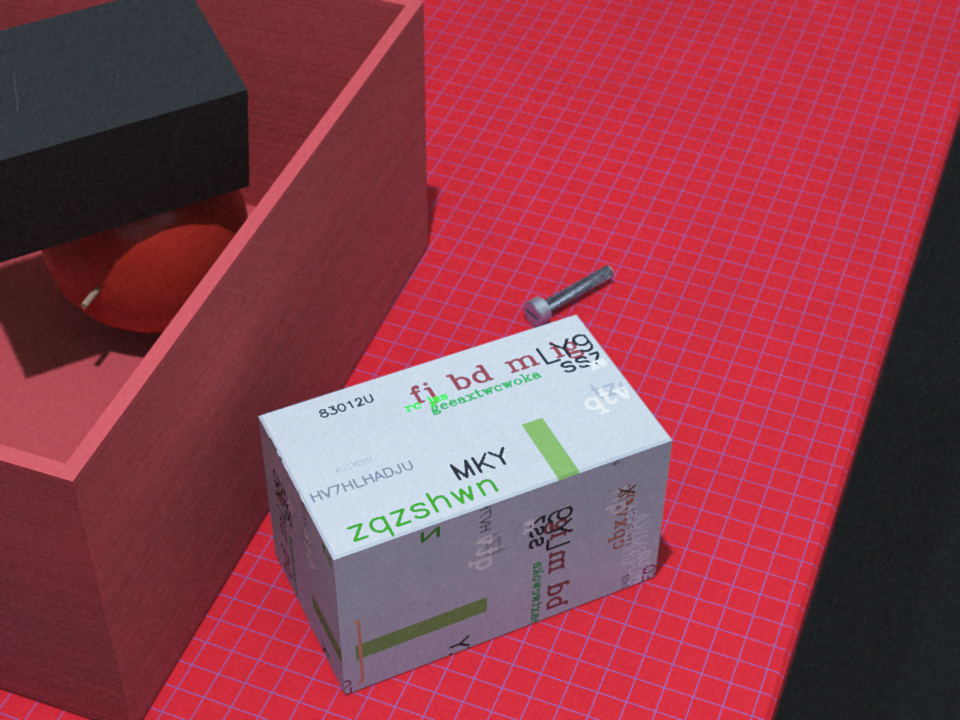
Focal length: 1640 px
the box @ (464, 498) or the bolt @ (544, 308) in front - The box
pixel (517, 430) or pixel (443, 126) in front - Pixel (517, 430)
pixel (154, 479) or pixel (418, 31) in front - Pixel (154, 479)
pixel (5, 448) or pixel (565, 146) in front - Pixel (5, 448)
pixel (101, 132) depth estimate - 54.7 cm
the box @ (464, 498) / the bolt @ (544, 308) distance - 17.0 cm
